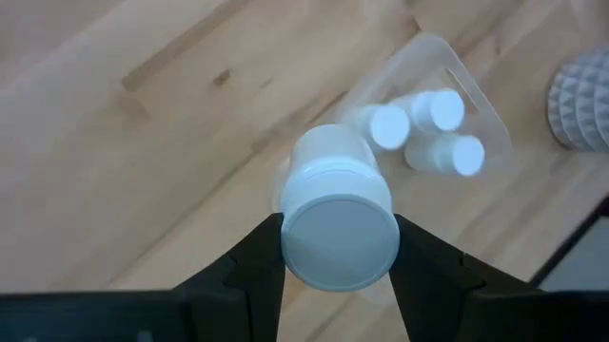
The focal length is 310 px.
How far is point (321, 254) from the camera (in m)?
0.098
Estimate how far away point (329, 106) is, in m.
0.314
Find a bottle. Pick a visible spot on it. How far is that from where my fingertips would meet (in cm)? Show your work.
Where the fingertips would meet: at (335, 228), depth ~ 11.0 cm
Bottle: at (441, 153), depth ~ 28.0 cm
Ahead = object depth - fingertip depth = 28.0 - 11.0 = 17.0 cm
Right of the fingertips ~ 11.2 cm
Down from the fingertips ~ -3.8 cm
Total distance = sqrt(ahead**2 + right**2 + down**2) = sqrt(17.0**2 + 11.2**2 + (-3.8)**2) = 20.7 cm
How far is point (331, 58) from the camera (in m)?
0.309
